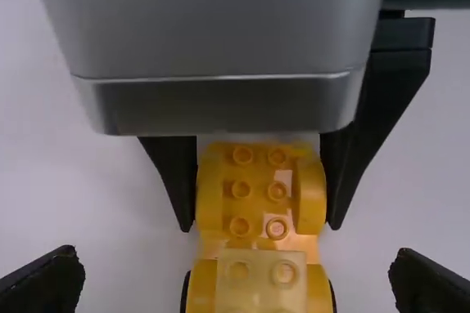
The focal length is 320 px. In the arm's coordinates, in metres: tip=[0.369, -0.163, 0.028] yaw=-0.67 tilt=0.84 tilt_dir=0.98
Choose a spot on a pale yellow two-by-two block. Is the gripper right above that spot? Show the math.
Pale yellow two-by-two block: at (261, 295)
Where the gripper would land: (240, 267)
Gap right in the picture ≈ 0.007 m
Gap up in the picture ≈ -0.009 m
Picture right, in the arm's axes = (cos(yaw), sin(yaw)) = (cos(-0.67), sin(-0.67)) = (0.784, -0.621)
Picture up, in the arm's axes = (-sin(yaw), cos(yaw)) = (0.621, 0.784)
Move = gap right × picture right + gap up × picture up = 0.007 × (0.784, -0.621) + (-0.009) × (0.621, 0.784) = (0.000, -0.011) m
Goal = tip + move = (0.369, -0.163) + (0.000, -0.011) = (0.369, -0.174) m
Length of the move = √(0.000² + (-0.011)²) = 0.011 m
Lined up (within 0.02 m)? 0.011 < 0.02, so yes
